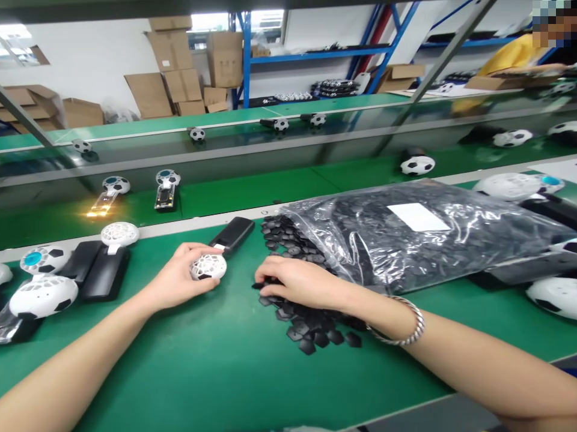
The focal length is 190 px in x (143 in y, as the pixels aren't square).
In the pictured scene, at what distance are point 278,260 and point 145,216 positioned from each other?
334 millimetres

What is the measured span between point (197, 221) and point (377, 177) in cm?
53.9

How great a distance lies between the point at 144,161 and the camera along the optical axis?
53.7 centimetres

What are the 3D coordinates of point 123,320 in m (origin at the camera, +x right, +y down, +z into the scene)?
(-0.173, 0.154, 0.160)

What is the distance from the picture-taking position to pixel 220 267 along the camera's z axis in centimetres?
26.8

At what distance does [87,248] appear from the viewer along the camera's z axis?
0.245 metres

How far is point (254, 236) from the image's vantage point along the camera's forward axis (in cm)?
37.2

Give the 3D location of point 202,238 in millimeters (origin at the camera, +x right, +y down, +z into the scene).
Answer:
(-166, 62, 341)

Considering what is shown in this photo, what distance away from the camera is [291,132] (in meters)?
0.912

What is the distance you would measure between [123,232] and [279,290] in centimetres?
29.0

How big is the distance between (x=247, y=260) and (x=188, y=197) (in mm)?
281

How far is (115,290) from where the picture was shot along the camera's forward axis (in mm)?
225

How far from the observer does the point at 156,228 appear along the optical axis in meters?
0.342

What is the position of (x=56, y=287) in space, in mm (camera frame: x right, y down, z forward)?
(-287, 125, 160)

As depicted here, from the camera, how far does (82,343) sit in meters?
0.141

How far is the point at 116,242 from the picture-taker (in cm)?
25.8
